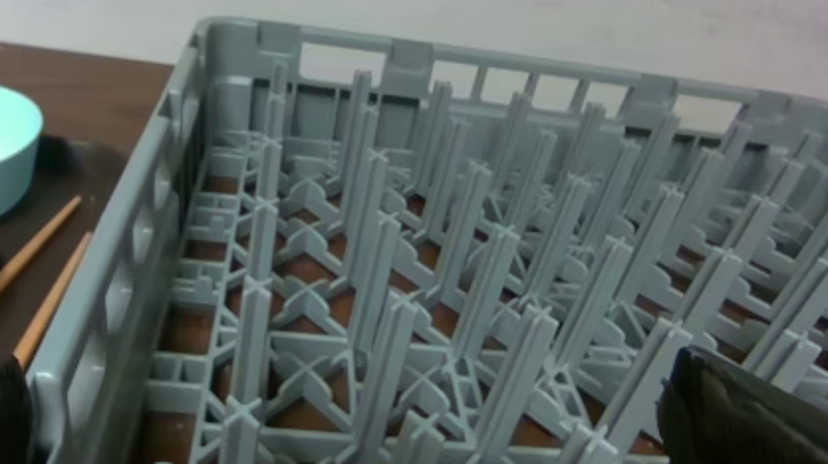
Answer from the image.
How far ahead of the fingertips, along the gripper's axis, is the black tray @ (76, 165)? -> roughly 31.8 centimetres
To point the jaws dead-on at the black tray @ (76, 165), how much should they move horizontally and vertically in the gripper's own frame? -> 17.3 centimetres left; 10.1 centimetres down
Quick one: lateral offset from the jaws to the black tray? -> 17.3 centimetres left
